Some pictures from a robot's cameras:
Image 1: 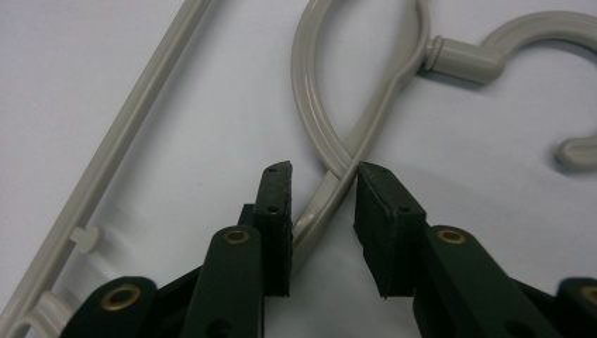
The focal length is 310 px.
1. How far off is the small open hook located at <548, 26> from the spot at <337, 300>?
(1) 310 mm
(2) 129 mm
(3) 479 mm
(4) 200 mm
(2) 129 mm
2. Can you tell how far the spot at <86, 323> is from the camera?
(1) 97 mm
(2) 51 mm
(2) 51 mm
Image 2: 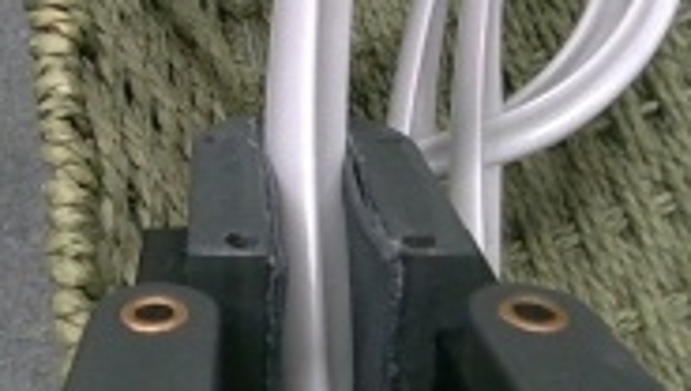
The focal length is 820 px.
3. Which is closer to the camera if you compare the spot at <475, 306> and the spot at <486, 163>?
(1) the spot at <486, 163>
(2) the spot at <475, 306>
(2) the spot at <475, 306>
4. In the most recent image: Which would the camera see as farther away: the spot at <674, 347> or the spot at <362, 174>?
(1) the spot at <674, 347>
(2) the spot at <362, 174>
(1) the spot at <674, 347>
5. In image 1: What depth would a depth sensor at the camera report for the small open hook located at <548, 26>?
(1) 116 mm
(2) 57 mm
(1) 116 mm
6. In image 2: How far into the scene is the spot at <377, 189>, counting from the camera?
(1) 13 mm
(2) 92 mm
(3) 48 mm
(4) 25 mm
(2) 92 mm
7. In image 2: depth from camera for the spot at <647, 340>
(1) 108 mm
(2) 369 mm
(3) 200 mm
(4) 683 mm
(3) 200 mm
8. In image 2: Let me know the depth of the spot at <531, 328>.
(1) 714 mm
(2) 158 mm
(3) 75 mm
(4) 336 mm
(3) 75 mm
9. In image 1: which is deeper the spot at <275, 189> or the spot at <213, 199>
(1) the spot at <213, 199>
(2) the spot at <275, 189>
(1) the spot at <213, 199>
